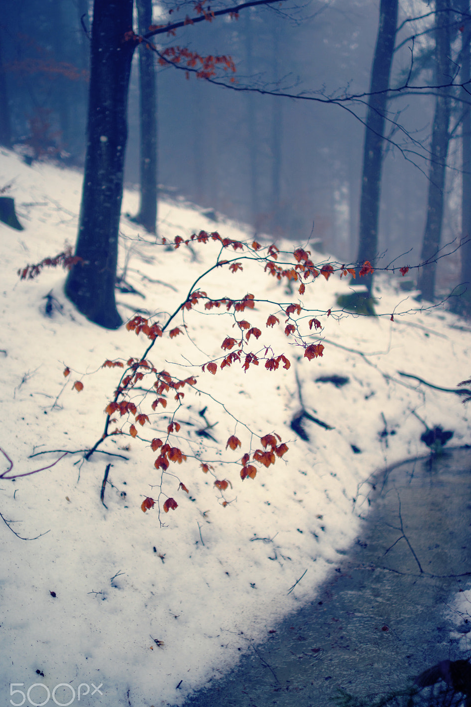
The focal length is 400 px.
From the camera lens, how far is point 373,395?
6773mm

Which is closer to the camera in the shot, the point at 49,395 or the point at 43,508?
the point at 43,508

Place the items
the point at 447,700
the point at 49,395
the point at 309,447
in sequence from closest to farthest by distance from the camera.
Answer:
the point at 447,700
the point at 49,395
the point at 309,447

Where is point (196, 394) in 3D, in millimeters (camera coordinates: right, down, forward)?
(-503, 533, 5245)

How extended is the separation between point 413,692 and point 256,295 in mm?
7489

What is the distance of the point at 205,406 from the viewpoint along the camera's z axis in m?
5.15

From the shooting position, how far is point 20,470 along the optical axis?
3465mm

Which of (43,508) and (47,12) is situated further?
(47,12)

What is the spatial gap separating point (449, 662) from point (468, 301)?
1127 centimetres

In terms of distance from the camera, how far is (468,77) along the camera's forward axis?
42.7ft

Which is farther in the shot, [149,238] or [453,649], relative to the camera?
[149,238]

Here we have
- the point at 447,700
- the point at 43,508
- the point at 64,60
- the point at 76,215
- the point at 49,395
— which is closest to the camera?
the point at 447,700

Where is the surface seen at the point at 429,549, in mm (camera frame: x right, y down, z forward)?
(2083, 2103, 4230)

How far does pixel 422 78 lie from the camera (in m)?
16.1

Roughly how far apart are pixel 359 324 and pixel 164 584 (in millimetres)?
6889

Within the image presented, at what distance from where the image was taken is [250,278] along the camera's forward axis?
10.1 m

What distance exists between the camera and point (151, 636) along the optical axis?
9.92 feet

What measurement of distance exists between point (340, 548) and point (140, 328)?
3.15m

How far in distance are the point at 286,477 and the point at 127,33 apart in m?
5.67

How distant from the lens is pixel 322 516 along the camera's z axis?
457cm

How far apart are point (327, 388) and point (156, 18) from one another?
22.2 metres

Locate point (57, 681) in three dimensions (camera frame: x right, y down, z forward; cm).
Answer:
(-114, 212, 259)

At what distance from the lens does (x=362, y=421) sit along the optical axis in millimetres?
6287
